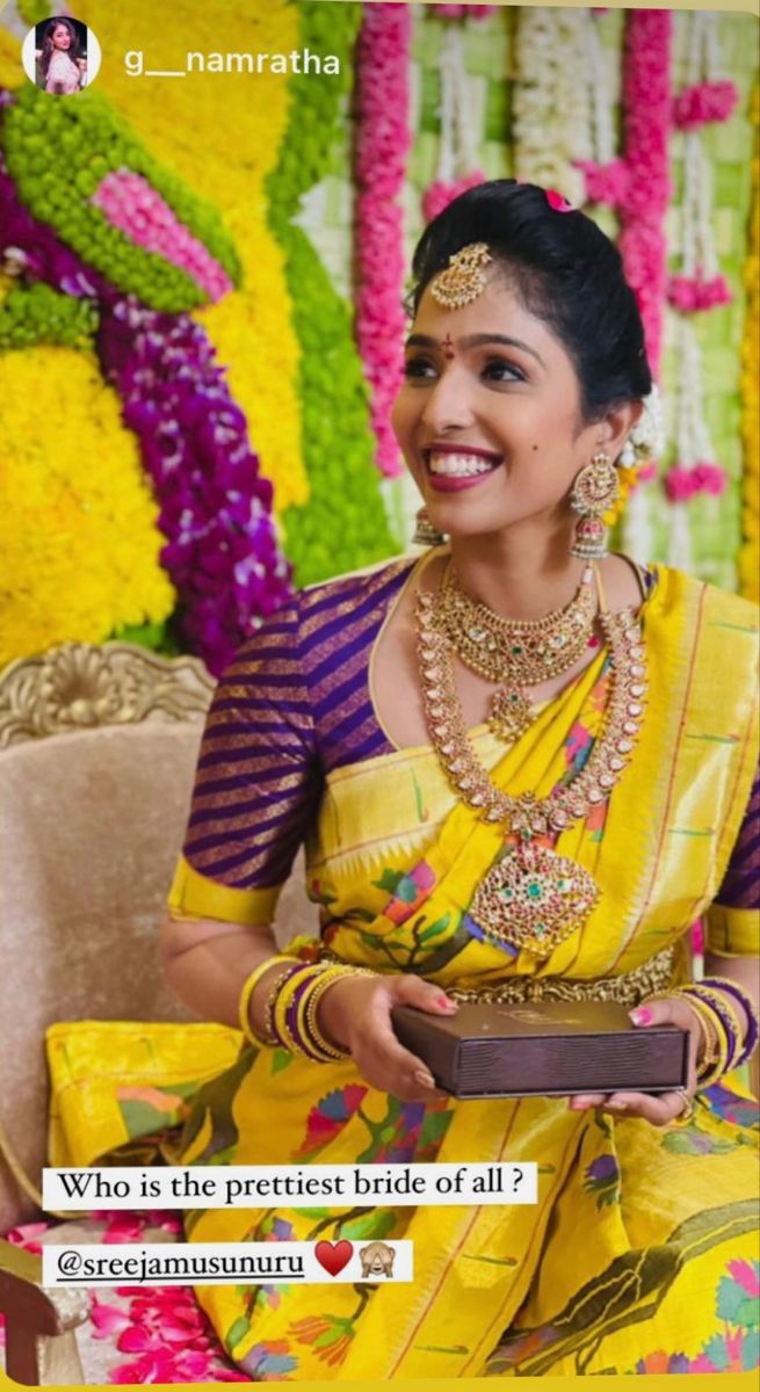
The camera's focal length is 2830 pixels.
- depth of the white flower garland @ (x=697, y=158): 93.4 inches
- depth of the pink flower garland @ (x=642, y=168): 92.7 inches
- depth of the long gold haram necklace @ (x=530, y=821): 80.5 inches
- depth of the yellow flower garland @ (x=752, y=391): 95.8 inches
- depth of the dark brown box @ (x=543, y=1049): 75.6 inches
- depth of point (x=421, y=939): 80.5 inches
